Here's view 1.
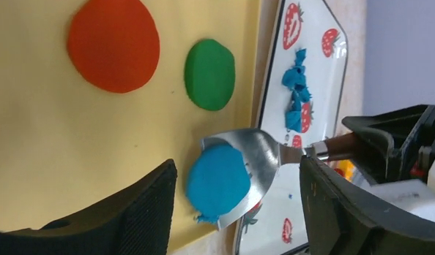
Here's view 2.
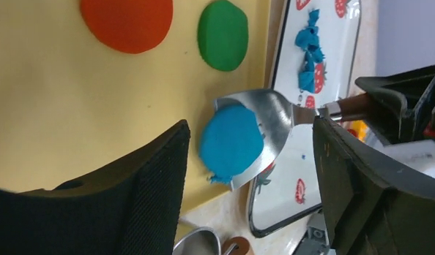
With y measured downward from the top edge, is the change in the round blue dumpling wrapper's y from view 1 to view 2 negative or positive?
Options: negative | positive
negative
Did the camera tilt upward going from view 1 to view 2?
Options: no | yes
no
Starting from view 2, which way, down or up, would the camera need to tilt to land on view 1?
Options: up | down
up
